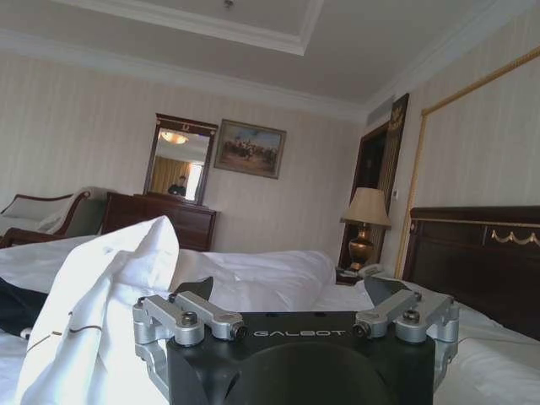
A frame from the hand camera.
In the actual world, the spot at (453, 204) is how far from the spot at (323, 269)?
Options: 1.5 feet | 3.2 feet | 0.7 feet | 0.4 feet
3.2 feet
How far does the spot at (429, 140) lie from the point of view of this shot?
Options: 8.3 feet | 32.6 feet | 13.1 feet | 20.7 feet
8.3 feet
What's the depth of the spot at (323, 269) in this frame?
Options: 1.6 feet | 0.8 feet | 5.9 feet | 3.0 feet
5.9 feet
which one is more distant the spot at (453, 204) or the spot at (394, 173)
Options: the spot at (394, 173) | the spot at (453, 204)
the spot at (394, 173)
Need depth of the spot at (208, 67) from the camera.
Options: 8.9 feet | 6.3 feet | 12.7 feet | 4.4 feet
12.7 feet
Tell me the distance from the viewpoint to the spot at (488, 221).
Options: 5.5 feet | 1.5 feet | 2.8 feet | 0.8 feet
5.5 feet
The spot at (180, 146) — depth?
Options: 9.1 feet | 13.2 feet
13.2 feet
